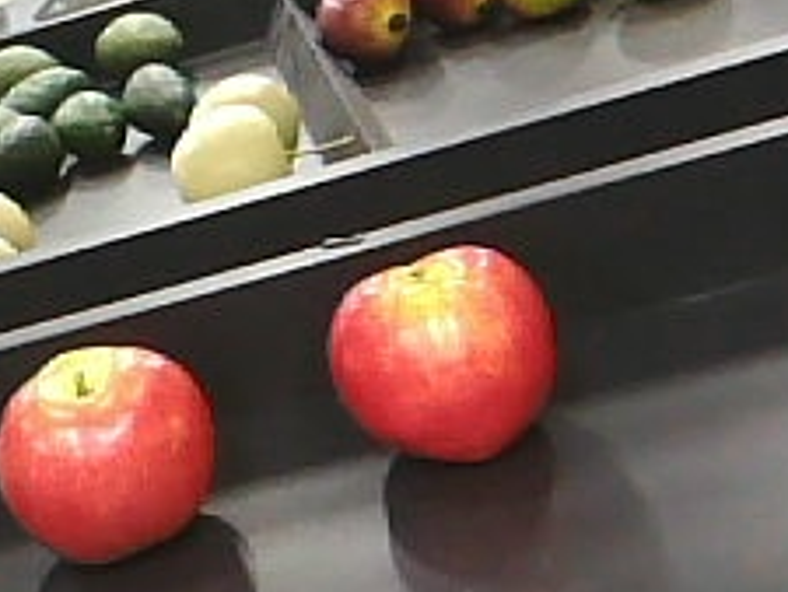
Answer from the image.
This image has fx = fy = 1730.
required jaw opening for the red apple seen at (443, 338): 9.6cm
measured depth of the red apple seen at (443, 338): 72.0cm
